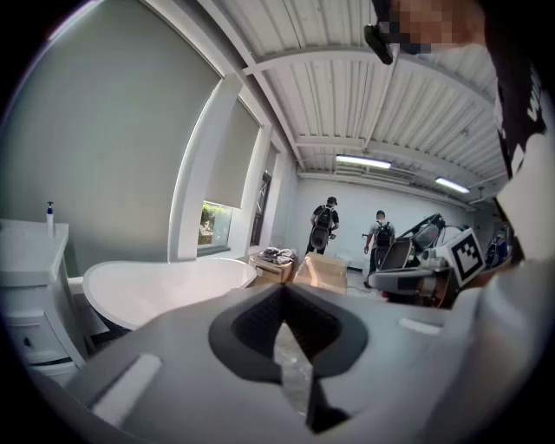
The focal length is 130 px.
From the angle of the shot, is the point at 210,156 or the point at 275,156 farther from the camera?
the point at 275,156

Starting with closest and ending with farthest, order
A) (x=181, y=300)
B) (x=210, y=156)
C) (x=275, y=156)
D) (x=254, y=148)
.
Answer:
(x=181, y=300) → (x=210, y=156) → (x=254, y=148) → (x=275, y=156)

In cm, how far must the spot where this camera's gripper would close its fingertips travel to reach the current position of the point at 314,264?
153.5

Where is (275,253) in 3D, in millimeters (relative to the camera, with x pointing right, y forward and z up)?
(-66, 1634, -379)

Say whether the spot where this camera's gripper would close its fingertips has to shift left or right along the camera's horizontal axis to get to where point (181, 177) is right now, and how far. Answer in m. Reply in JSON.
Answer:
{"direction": "left", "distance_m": 0.879}

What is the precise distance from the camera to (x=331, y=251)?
357.5 centimetres

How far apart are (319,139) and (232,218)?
224.3 centimetres

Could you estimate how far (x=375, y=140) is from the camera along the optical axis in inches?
75.00

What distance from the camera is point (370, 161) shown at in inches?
84.87

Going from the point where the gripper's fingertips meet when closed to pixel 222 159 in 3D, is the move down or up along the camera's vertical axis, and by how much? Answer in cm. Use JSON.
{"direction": "up", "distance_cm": 80.6}

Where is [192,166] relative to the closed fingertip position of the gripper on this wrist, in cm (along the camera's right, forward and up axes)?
(-75.3, 81.7, 54.2)

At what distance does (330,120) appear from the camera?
5.907ft

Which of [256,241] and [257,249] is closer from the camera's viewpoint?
[257,249]

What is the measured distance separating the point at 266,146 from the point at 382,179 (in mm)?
2966

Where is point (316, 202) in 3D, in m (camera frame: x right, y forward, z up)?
(1.080, 3.773, 0.636)

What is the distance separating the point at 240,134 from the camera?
1531 mm

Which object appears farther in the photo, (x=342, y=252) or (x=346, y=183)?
(x=346, y=183)

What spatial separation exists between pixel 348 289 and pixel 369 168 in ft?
9.114

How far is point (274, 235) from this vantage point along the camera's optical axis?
9.282 ft

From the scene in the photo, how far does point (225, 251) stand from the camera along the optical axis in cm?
181.9

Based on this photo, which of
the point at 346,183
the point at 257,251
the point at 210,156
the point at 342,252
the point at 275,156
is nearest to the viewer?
the point at 210,156

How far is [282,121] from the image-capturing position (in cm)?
187.0

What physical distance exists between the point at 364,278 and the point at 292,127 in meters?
3.683

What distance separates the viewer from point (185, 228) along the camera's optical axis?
0.968 m

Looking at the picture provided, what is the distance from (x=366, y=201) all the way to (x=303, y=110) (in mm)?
2878

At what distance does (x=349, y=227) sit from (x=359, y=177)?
4.604ft

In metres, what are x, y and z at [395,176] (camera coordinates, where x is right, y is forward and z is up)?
(2.824, 2.487, 1.166)
